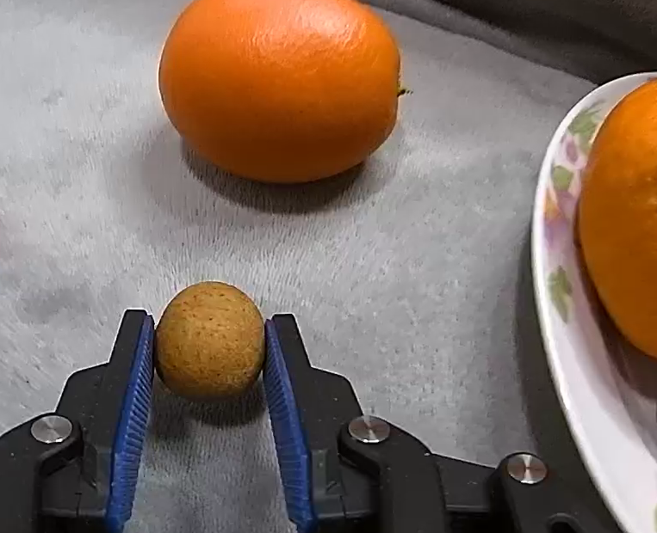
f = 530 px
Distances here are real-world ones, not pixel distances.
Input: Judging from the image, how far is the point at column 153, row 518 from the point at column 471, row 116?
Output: approx. 16.8 cm
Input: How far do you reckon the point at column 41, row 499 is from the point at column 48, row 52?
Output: approx. 22.3 cm
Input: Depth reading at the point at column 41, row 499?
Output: approx. 6.2 cm
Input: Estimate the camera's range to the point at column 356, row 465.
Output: approx. 8.1 cm
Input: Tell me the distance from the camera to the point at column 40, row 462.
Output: approx. 6.7 cm
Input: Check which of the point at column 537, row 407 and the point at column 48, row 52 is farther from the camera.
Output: the point at column 48, row 52
